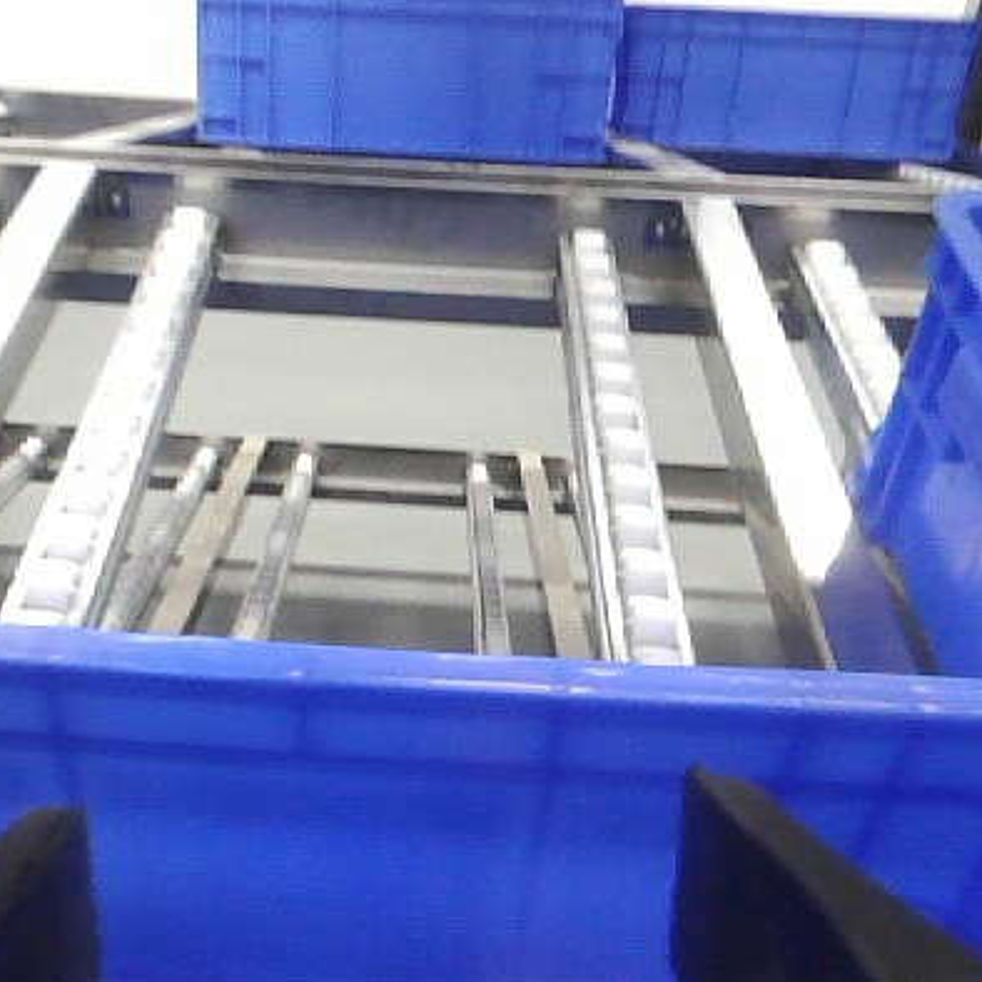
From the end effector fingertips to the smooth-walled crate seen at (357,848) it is 0.262m.
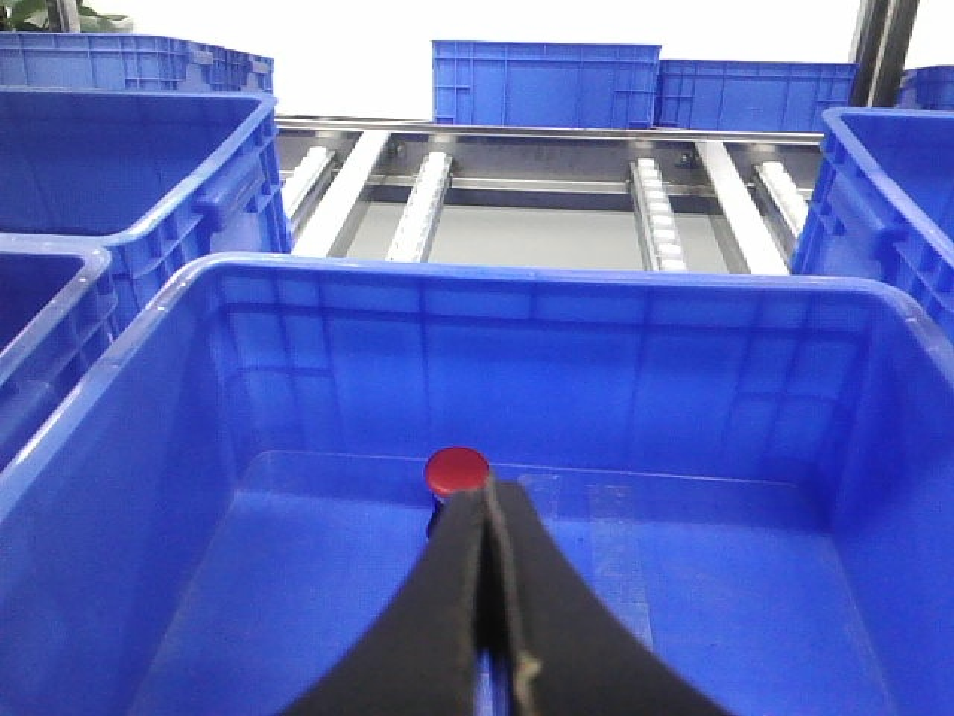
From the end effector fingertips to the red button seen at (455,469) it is 0.318m.
